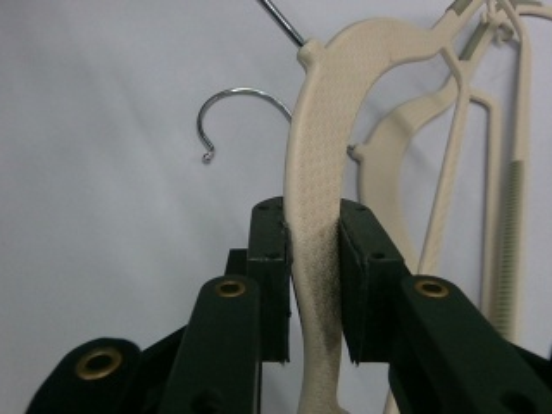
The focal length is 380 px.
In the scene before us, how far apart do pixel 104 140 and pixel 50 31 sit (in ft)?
0.262

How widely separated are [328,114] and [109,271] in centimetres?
10.1

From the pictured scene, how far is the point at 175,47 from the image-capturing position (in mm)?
204

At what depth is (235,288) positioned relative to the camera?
6.9 cm

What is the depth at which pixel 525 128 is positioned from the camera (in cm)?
21.7

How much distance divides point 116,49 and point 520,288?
227 millimetres

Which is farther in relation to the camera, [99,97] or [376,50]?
[99,97]

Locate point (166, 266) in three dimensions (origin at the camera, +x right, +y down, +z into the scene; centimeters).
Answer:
(-4.2, 2.3, 14.3)

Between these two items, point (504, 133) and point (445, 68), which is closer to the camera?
point (504, 133)

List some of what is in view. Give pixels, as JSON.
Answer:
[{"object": "cream plastic hanger", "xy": [318, 156]}]

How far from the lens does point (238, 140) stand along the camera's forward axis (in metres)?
0.179

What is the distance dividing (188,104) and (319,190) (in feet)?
0.400

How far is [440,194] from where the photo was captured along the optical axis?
0.182 meters

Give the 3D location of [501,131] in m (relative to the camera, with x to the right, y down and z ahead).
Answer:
(0.127, -0.042, 0.210)

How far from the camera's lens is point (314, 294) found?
84mm

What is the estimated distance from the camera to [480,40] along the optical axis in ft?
0.822

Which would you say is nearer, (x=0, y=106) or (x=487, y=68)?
(x=0, y=106)

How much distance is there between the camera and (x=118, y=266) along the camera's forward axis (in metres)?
0.140
